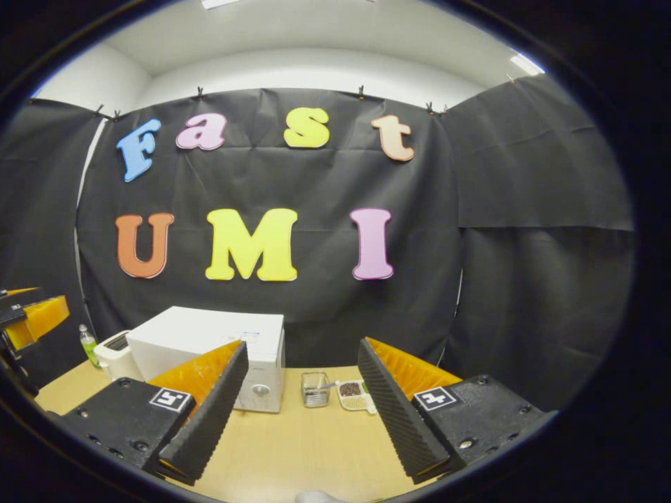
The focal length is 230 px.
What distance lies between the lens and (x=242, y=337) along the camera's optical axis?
490 millimetres

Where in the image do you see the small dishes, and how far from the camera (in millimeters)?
(354, 395), 543 millimeters

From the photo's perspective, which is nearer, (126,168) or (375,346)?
(375,346)

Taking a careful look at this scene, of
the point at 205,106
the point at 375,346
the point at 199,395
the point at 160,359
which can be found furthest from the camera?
the point at 205,106

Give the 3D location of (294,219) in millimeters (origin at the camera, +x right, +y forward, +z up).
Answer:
(-148, 802, 136)

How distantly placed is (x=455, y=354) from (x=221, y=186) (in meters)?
1.32

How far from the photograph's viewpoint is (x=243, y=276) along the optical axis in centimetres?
77.0

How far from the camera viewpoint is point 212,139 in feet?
2.25

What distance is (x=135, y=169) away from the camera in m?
0.55

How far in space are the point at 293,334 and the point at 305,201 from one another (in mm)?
581

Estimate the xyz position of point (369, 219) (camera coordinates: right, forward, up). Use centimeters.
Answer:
(13.1, 83.3, 13.6)

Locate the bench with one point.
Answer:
(293, 448)

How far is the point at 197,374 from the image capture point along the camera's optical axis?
8.0 centimetres

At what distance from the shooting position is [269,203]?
0.78 metres

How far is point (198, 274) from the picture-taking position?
715 mm

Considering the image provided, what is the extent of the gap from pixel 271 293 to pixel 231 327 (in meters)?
0.26

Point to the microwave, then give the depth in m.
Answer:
(207, 344), 0.418 m

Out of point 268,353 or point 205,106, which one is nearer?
point 268,353

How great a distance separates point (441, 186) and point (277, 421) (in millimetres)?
1115

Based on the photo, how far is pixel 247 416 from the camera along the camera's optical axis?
40.5cm
